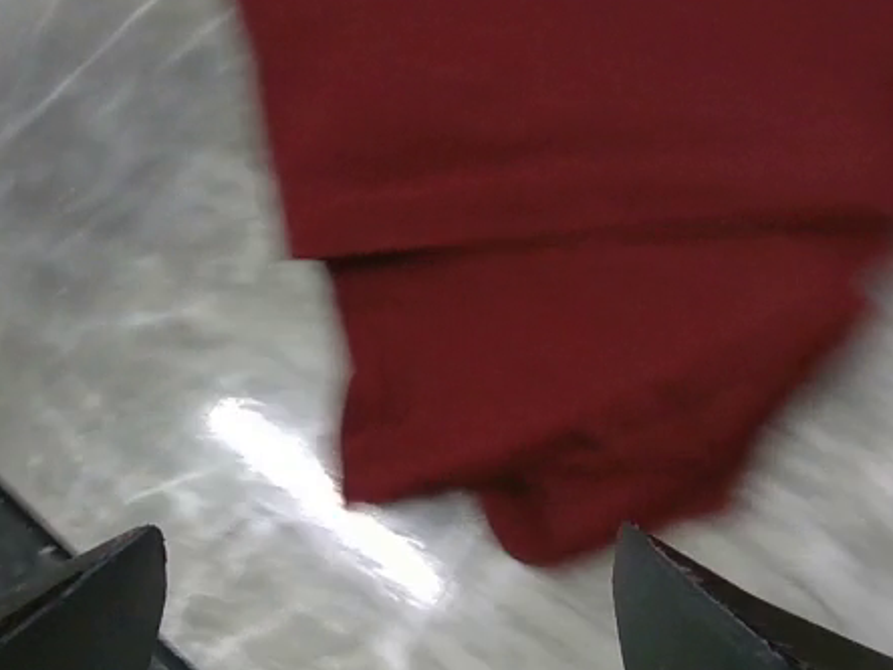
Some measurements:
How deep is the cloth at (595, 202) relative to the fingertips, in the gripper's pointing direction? Close to 13.1 cm.
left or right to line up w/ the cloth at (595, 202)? Easy: right.
